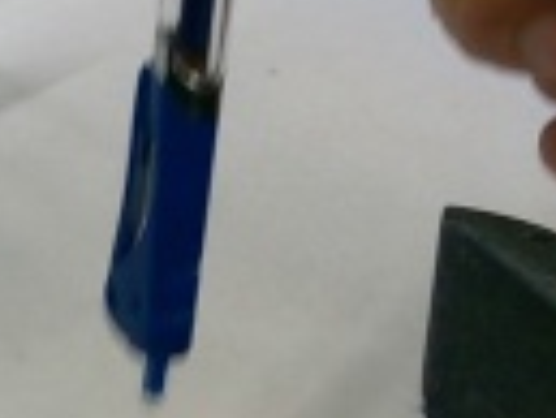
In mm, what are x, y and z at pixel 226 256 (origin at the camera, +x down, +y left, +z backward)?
(16, 19, -323)

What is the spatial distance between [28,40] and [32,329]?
0.162 metres

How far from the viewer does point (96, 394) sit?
0.259 metres

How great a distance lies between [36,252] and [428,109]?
0.720ft

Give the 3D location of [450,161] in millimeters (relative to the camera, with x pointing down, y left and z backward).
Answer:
(-20, -70, -421)

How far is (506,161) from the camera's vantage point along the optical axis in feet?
1.429

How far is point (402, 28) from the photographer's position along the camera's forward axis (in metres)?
0.507

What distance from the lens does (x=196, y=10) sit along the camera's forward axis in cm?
13.3

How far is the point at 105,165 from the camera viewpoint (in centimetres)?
33.7

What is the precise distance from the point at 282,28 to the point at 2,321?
0.247 m

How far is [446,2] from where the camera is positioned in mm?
183

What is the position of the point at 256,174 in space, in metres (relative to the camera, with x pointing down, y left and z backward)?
(-0.013, 0.010, -0.366)

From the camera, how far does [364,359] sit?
308 mm

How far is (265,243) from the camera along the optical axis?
13.22 inches

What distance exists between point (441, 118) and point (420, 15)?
101 millimetres

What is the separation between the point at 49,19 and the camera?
1.325 feet
